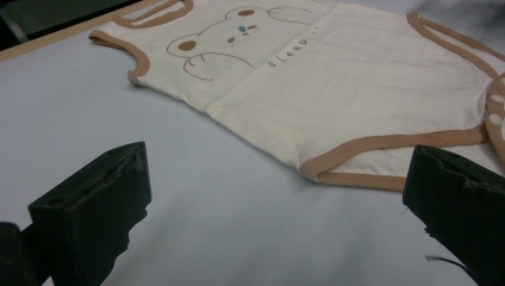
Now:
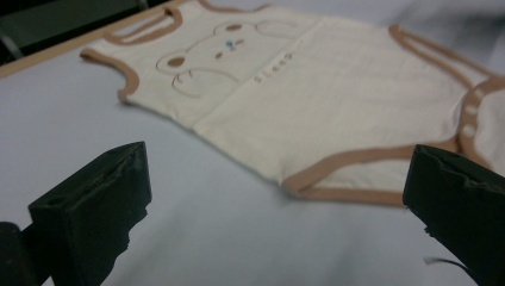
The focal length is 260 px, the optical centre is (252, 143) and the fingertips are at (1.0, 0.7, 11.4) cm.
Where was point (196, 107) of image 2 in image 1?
[208, 90]
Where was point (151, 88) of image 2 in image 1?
[162, 71]
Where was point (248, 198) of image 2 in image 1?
[264, 182]
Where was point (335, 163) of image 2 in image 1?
[354, 149]
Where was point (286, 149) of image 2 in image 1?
[303, 134]
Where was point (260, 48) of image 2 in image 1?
[274, 33]
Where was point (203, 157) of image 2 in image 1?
[216, 140]
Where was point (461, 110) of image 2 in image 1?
[486, 98]
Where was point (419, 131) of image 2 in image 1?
[442, 119]
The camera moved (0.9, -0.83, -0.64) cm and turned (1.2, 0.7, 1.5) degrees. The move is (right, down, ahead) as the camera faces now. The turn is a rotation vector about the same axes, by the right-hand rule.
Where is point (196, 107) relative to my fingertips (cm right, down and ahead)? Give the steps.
Match in image 1: (208, 90)
Lens distortion: small
With the camera's turn undone = (208, 90) rotated by (-1.2, -0.7, -1.5) degrees = (204, 97)
Parallax in y = 97 − 107 = -10 px
Pixels from centre = 97 − 143 = -46 px
Depth = (focal length × move down − pixels from centre × move ahead) ÷ parallax = (260 × (-0.83) − (-46) × (-0.64)) ÷ (-10) = (-215.8 − 29.44) ÷ (-10) = -245.24 ÷ (-10) = 24.5 cm
Right of the camera = (x − centre x) × depth ÷ focal length = (196 − 252) × 24.5 ÷ 260 = -5.3 cm
Down from the camera = (y − centre y) × depth ÷ focal length = (107 − 143) × 24.5 ÷ 260 = -3.4 cm
Offset = (right, down, depth) − fingertips = (-5.3, -3.4, 24.5) − (1.0, 0.7, 11.4) = (-6.3, -4.1, 13.1) cm
Would closing now pinch that exact spot? no
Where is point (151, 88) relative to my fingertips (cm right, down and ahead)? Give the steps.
Match in image 1: (162, 71)
Lens distortion: small
With the camera's turn undone = (162, 71) rotated by (-1.2, -0.7, -1.5) degrees = (157, 79)
Parallax in y = 79 − 88 = -9 px, too small to triangulate
Depth by eye ≈ 26.9 cm
Right of the camera = (x − centre x) × depth ÷ focal length = (151 − 252) × 26.9 ÷ 260 = -10.4 cm
Down from the camera = (y − centre y) × depth ÷ focal length = (88 − 143) × 26.9 ÷ 260 = -5.7 cm
Offset = (right, down, depth) − fingertips = (-10.4, -5.7, 26.9) − (1.0, 0.7, 11.4) = (-11.4, -6.4, 15.5) cm
Would closing now pinch that exact spot? no
